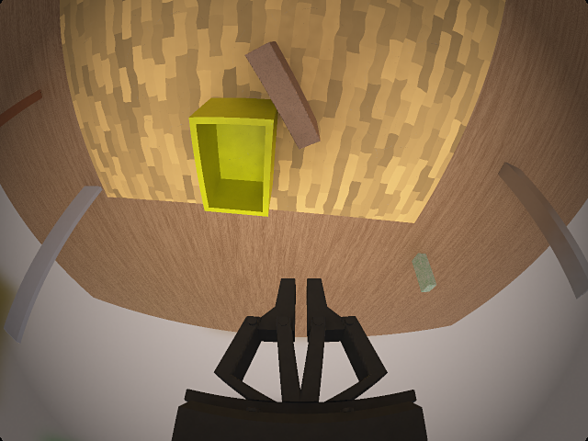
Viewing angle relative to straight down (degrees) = 46
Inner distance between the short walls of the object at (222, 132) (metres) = 0.119
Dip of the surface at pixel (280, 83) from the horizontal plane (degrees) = 0
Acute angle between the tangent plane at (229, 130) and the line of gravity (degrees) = 90
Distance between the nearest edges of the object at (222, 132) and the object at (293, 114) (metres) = 0.005
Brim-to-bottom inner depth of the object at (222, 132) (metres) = 0.066
